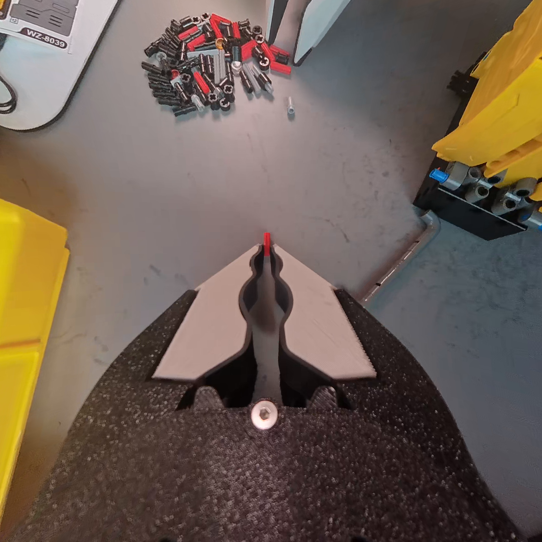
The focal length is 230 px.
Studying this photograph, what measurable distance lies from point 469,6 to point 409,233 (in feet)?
0.635

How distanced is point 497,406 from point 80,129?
33.8 cm

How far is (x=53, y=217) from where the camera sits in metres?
0.155

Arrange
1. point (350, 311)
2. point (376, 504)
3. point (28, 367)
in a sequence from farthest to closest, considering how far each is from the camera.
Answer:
point (28, 367), point (350, 311), point (376, 504)

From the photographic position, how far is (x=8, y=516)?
0.434 ft

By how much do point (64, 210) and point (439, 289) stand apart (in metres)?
0.260

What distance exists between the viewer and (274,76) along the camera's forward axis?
0.171m

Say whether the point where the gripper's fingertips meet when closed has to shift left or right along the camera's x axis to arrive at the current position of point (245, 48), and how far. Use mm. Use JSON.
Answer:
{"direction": "left", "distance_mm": 19}

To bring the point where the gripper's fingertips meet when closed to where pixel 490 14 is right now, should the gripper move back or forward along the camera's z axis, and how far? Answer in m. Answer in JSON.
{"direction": "forward", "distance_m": 0.026}

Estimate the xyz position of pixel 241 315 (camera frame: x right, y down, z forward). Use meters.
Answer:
(-0.011, 0.016, 0.084)

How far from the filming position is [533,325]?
150 mm

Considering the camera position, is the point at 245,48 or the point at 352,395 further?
the point at 245,48

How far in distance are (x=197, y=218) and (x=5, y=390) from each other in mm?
127

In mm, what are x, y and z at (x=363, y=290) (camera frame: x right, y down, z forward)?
(62, 13, 153)

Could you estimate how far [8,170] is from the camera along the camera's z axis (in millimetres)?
158

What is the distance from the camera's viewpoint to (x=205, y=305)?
0.289 feet

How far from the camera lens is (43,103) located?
6.31 inches

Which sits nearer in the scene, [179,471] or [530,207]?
[179,471]

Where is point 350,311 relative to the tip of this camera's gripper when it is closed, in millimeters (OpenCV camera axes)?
(30, 30, -66)

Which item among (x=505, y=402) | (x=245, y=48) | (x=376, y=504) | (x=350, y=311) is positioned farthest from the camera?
(x=245, y=48)

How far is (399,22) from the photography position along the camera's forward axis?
17.7 cm

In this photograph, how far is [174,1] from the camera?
6.97 inches

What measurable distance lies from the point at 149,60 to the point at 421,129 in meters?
0.208

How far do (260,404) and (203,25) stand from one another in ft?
0.806

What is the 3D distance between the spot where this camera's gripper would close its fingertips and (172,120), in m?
0.119

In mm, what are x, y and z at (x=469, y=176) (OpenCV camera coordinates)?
(112, -54, 128)
